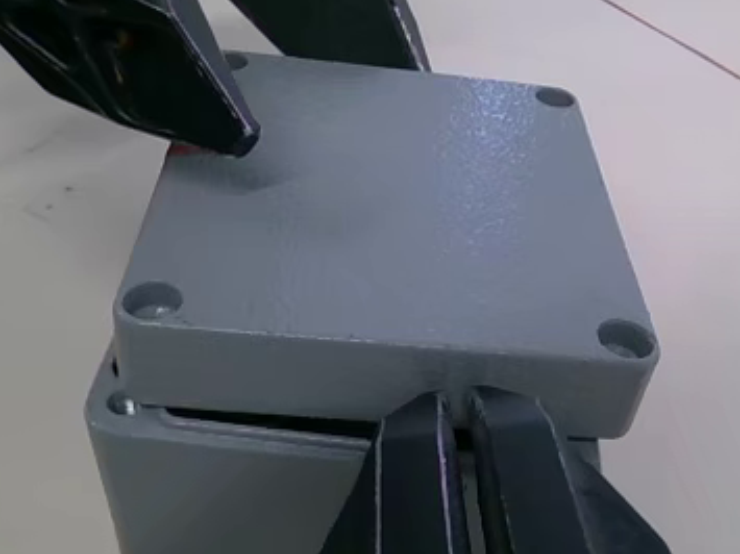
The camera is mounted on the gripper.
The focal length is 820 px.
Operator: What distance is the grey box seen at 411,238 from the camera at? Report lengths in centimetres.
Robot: It's about 11.1 cm away.
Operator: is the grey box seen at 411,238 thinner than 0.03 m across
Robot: Nope.
